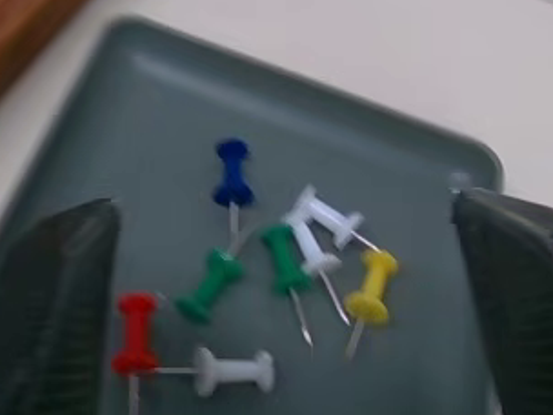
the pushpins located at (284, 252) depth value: 14.3 cm
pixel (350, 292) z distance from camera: 14.5 cm
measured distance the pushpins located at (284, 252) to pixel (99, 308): 6.5 cm
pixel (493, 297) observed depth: 9.2 cm
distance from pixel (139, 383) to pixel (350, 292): 4.6 cm
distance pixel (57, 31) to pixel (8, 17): 1.7 cm
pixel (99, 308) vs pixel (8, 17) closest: Pixel (99, 308)
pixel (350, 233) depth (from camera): 14.9 cm
